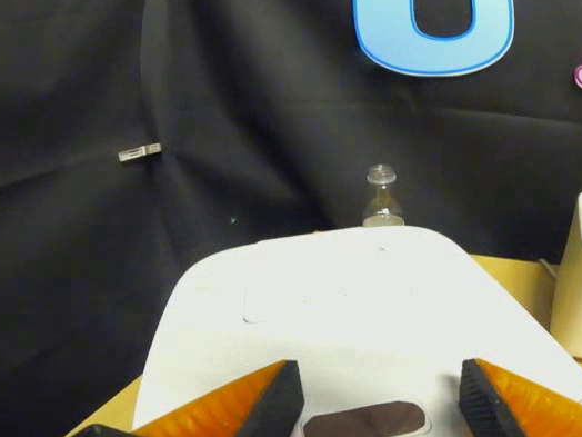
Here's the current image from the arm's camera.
How far do you reckon the surface at (83,330) is from the surface at (450,196) in cm? ~86.8 centimetres
What's nearer the camera in this picture, the surface at (107,237) or the surface at (450,196)? The surface at (450,196)
Which one is more in the foreground, the surface at (345,165) or the surface at (513,2)? The surface at (513,2)
What's the camera's distance to the surface at (83,330) in cm? ~70.5 centimetres
From the camera, how far is the surface at (97,227) in cm? ~73.5 centimetres
Determine the distance from the surface at (345,165) to the surface at (513,2). [cm] ~46.0 centimetres
the depth at the surface at (141,241) in cm? ~83.7 centimetres
